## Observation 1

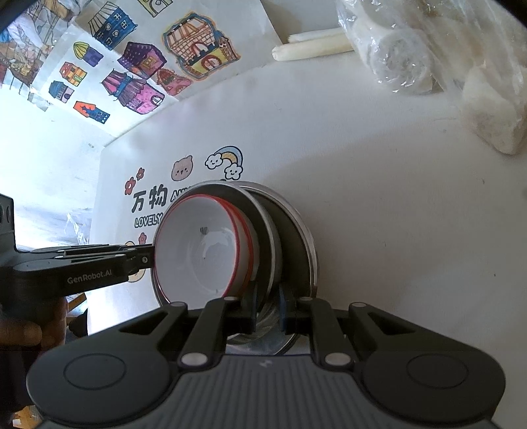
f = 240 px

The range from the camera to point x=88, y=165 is 0.508 m.
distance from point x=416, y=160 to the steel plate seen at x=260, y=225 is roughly 0.153 m
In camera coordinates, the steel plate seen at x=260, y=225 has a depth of 0.139 m.
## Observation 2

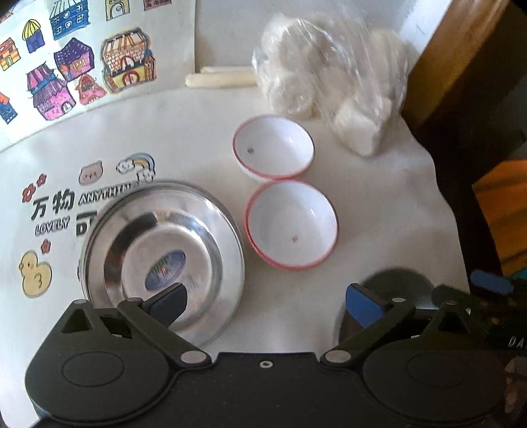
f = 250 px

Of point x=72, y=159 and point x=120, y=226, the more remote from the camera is point x=72, y=159.
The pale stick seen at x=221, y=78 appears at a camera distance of 0.313 m.
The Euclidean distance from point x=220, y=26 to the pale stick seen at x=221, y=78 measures 0.086 m.
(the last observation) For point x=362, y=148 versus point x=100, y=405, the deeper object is point x=362, y=148.
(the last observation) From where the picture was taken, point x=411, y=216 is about 0.293 m away.
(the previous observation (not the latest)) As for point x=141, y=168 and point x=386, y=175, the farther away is point x=141, y=168.
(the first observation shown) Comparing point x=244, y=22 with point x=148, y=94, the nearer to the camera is point x=244, y=22.
